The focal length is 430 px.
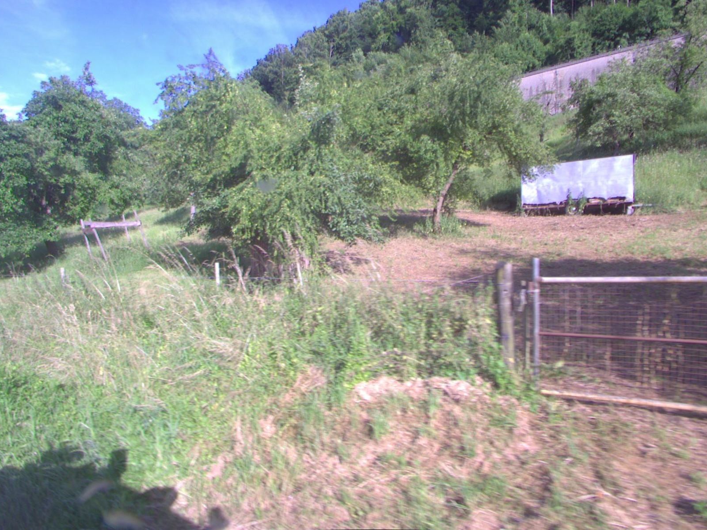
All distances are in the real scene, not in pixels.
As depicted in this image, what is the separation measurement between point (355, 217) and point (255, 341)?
6.06 metres

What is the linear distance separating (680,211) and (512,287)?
1348 cm

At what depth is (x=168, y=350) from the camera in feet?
19.5

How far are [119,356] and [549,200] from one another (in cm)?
1954

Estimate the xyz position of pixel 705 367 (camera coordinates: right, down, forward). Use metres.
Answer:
(4.17, 1.17, 4.95)

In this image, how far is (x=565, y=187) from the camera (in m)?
20.1

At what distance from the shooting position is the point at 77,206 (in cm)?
1994

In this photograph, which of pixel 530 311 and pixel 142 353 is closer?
pixel 142 353

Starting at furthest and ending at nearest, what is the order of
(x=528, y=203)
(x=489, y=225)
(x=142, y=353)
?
(x=528, y=203) > (x=489, y=225) > (x=142, y=353)

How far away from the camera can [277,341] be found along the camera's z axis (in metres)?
5.11

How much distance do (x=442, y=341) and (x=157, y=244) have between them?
15794 mm

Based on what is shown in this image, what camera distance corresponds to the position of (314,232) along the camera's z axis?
1023cm

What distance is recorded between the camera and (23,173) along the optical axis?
17.3 m

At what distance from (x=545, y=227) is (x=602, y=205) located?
12.3 feet

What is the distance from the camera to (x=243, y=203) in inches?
346

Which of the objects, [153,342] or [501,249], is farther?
[501,249]

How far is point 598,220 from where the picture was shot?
18.1m

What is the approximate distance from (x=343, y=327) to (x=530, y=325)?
335cm

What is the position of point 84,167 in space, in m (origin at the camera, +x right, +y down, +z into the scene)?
(-11.28, -3.94, 18.78)

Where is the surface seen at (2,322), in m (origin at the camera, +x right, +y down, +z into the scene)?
(-6.85, 1.08, 8.75)

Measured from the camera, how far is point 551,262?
472 inches

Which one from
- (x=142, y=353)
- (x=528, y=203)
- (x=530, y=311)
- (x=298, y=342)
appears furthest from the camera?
(x=528, y=203)

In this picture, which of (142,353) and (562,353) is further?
(142,353)
